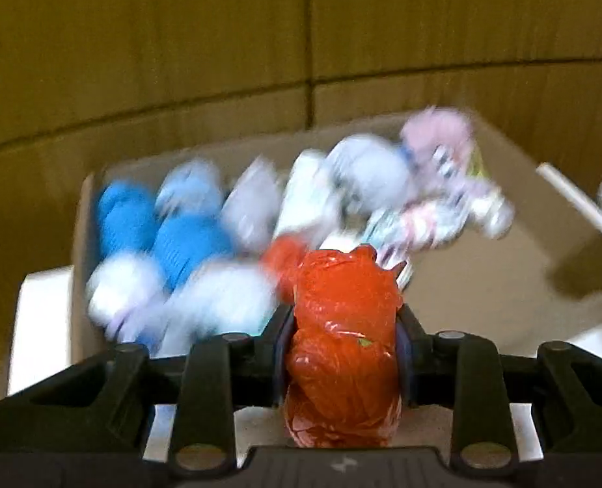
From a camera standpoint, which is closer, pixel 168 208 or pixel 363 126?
pixel 168 208

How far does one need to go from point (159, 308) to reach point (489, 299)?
0.648 ft

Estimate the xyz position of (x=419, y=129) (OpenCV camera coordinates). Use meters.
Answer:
(0.090, -0.087, 0.356)

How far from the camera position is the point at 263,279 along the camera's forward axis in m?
0.23

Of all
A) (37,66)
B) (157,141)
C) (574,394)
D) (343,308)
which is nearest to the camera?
(574,394)

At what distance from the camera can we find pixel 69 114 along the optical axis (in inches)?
12.58

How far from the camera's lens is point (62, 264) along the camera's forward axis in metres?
0.39

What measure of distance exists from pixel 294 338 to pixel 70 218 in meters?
0.31

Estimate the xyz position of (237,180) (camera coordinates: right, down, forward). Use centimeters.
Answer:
(-5.0, -4.9, 37.0)

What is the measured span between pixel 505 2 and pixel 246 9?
0.705 feet

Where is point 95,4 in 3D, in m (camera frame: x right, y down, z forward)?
(-0.142, -0.156, 0.274)

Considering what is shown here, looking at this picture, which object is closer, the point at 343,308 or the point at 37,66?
the point at 343,308

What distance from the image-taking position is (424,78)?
0.37m

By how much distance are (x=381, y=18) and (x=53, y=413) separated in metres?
0.34

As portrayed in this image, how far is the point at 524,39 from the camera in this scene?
36.9cm

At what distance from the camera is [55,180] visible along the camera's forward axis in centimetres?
34.8

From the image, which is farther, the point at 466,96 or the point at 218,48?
the point at 466,96

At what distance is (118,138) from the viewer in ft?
1.12

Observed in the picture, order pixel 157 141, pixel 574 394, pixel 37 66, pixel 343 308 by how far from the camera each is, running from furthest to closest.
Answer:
1. pixel 157 141
2. pixel 37 66
3. pixel 343 308
4. pixel 574 394

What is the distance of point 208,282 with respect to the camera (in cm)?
22.7

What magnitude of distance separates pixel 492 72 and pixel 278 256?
0.26 meters

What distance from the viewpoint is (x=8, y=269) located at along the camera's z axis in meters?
0.38

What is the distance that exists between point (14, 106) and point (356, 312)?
31.1 cm
